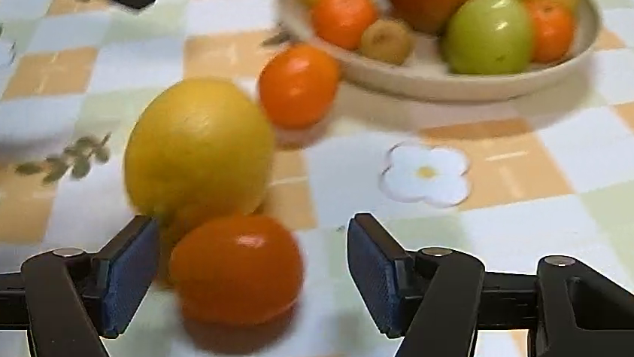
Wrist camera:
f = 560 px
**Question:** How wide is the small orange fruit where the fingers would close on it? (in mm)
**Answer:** about 38 millimetres

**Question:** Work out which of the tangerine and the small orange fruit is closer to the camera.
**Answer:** the small orange fruit

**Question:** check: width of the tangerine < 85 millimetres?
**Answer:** yes

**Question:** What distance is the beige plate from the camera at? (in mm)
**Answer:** about 239 millimetres

